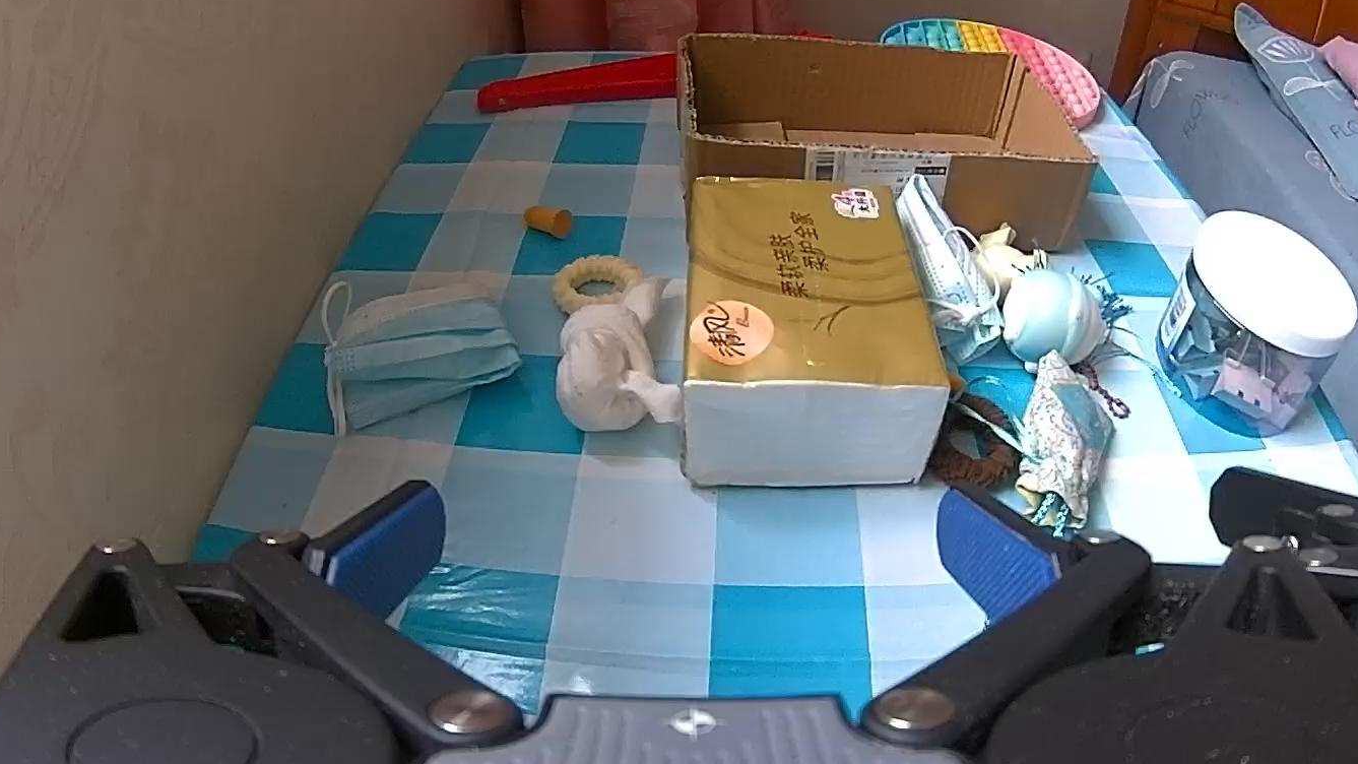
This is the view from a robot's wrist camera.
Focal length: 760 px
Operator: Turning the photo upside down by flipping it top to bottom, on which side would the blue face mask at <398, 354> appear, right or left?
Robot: left
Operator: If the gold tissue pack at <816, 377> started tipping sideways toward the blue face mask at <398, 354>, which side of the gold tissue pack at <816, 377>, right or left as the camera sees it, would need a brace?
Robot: left
